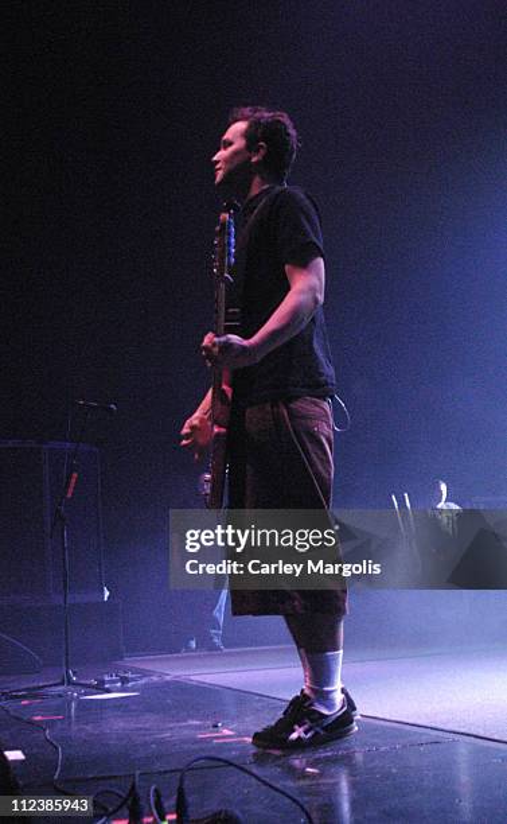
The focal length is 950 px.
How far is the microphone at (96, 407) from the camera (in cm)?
528.9
